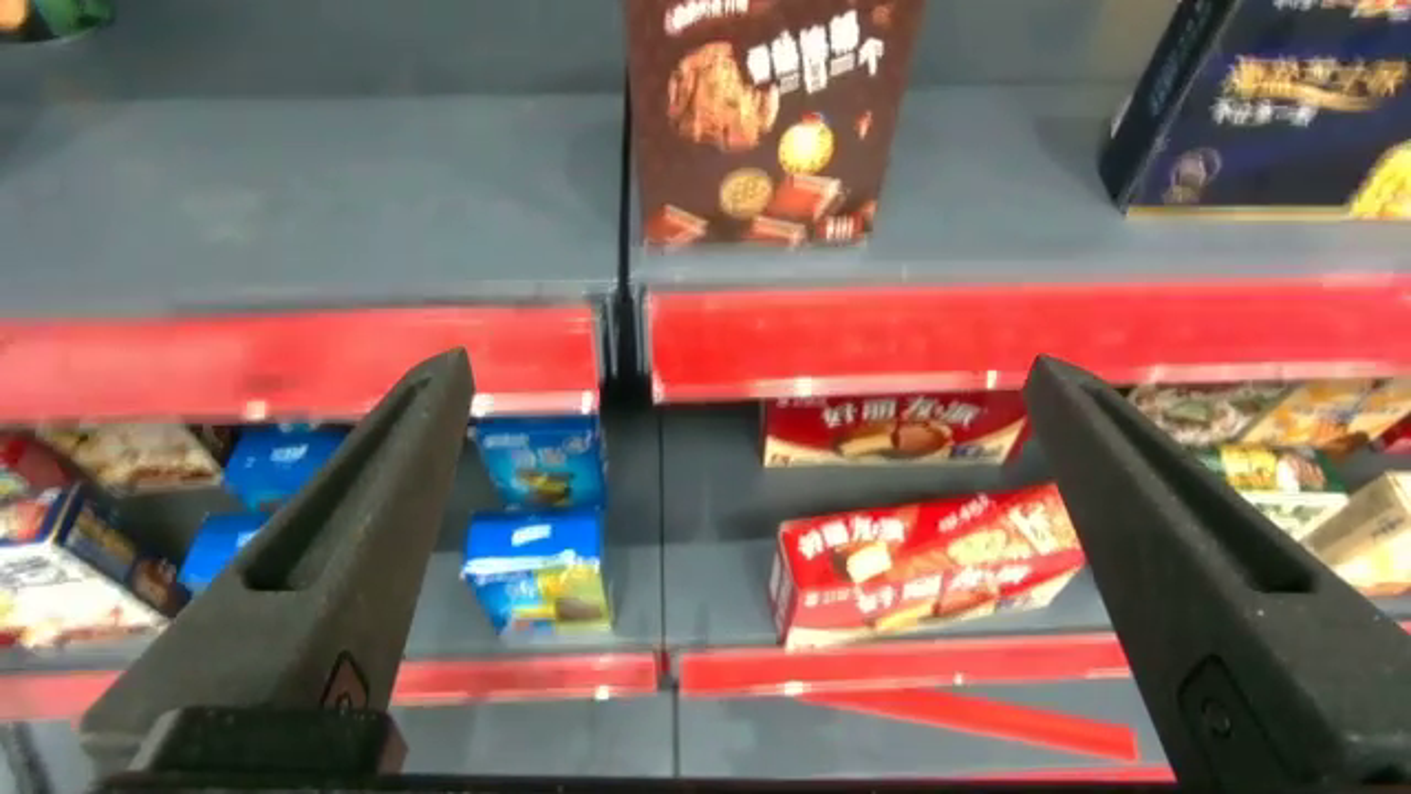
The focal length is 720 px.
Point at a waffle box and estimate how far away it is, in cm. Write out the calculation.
Pixel: (766, 78)
Endpoints: (633, 124), (896, 124)
Apparent size = 896 - 633 = 263 px
Real size ≈ 9.0 cm
Depth = focal length · real size / apparent size = 720 · 9.0 / 263 = 24.6 cm
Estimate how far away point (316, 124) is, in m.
0.359
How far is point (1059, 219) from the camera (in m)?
0.299
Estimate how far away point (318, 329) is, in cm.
28.9
